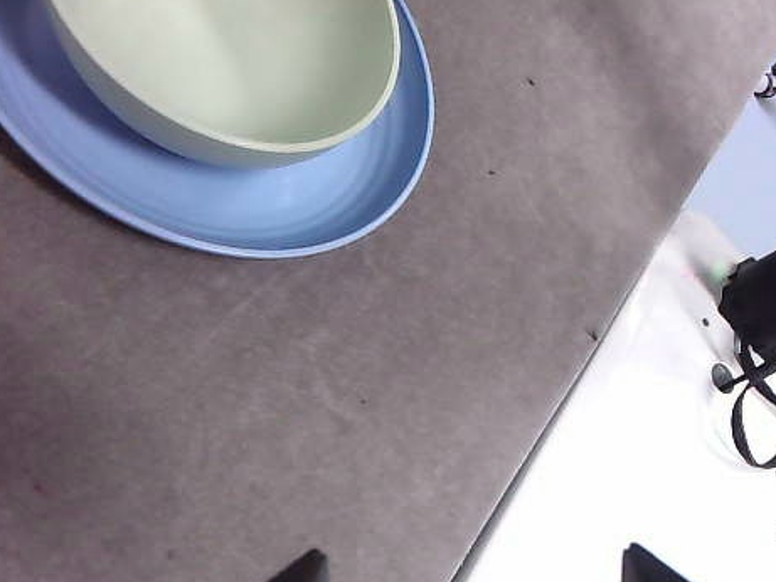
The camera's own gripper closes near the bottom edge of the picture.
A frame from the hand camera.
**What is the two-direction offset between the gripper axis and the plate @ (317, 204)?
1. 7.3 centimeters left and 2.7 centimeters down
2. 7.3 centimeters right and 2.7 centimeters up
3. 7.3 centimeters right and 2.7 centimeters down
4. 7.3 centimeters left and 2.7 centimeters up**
4.

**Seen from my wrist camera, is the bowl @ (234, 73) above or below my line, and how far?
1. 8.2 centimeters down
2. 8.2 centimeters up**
2.

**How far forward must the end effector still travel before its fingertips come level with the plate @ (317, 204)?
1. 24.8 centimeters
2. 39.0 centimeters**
1.

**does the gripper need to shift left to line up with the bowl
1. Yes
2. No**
1.

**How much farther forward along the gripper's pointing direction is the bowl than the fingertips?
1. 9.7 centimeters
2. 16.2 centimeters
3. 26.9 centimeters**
3.

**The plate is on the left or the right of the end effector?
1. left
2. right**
1.

